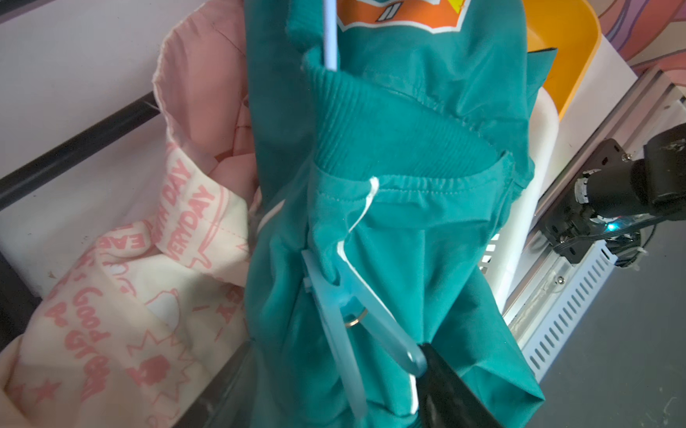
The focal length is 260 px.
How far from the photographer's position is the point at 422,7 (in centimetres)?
15.7

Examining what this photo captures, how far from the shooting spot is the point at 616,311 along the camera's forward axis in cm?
37.1

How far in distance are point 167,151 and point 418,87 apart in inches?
5.53

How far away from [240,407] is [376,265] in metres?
0.071

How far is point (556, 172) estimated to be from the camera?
0.390 m

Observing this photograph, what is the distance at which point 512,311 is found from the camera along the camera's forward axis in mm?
336

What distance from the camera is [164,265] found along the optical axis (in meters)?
0.131

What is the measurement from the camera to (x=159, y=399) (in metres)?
0.118

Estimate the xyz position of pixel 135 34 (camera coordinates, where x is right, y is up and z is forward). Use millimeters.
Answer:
(-232, 188, 280)

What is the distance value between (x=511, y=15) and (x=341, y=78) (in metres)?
0.157

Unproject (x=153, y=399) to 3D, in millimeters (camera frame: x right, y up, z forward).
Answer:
(-86, -79, 117)

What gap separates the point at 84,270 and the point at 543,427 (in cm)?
45.8

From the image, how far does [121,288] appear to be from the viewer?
119 mm

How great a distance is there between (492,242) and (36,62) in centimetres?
47.0

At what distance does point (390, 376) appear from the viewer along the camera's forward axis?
0.122 meters

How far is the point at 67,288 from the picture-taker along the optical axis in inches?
4.77

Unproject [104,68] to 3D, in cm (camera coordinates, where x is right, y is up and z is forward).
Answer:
(-25.5, 14.5, 26.7)

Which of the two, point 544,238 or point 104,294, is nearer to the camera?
point 104,294

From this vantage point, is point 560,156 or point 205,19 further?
point 560,156

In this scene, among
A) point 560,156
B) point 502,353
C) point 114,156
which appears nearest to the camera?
point 502,353

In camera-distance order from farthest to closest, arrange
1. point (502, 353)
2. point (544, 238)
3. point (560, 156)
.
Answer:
point (560, 156) > point (544, 238) > point (502, 353)

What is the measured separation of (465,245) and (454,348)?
0.059m

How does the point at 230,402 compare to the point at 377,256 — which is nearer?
the point at 230,402
